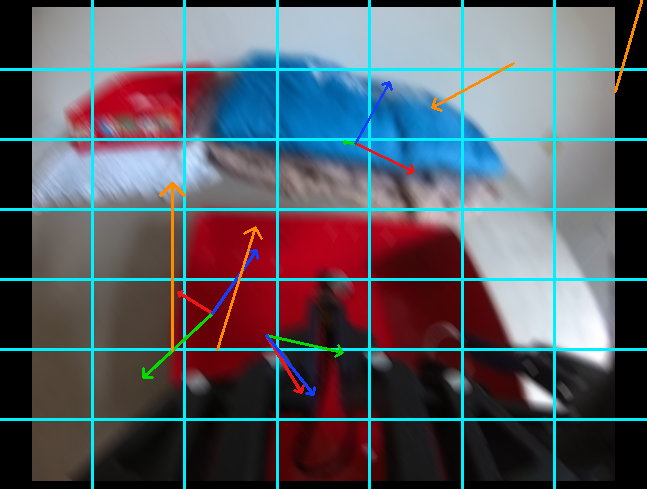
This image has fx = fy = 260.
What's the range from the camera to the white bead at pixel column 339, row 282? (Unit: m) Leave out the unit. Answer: 0.125
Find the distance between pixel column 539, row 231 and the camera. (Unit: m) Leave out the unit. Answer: 0.472
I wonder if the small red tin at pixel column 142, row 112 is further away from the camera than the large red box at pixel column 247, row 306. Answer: Yes.
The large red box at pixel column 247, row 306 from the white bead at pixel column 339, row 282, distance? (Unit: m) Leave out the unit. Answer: 0.122
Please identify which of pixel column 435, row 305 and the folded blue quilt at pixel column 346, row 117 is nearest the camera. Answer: pixel column 435, row 305
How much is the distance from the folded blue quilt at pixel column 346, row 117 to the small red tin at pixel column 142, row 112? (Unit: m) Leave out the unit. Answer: 0.286
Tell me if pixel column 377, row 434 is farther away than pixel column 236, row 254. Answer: No.
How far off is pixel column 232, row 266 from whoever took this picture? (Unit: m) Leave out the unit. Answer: 0.233
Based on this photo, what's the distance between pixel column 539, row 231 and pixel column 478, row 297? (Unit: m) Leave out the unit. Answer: 0.471
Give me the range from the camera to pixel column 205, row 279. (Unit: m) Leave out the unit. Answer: 0.216
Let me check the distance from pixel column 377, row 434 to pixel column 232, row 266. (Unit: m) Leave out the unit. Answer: 0.196
